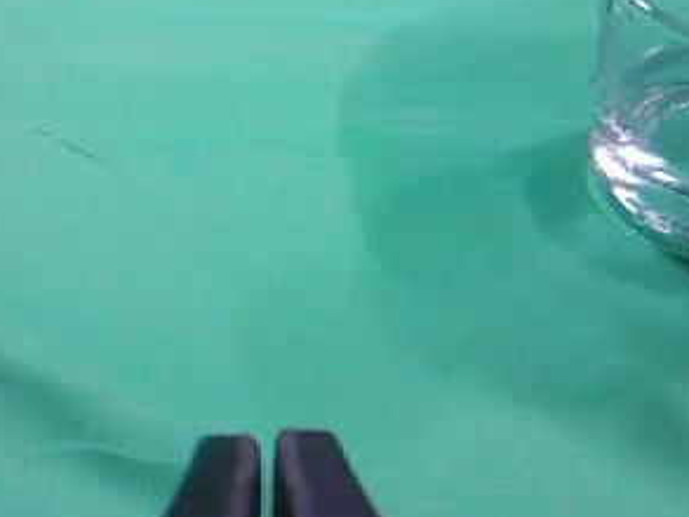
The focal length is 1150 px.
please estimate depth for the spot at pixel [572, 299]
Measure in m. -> 0.317 metres or so.
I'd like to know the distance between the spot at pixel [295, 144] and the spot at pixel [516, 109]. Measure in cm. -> That's roughly 7.5 centimetres.
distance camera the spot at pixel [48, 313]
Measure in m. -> Depth: 0.307 metres.
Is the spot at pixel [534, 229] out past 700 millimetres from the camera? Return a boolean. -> false
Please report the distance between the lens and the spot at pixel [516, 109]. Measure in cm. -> Estimated at 38.4 centimetres.
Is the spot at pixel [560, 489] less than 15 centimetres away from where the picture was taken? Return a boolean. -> false
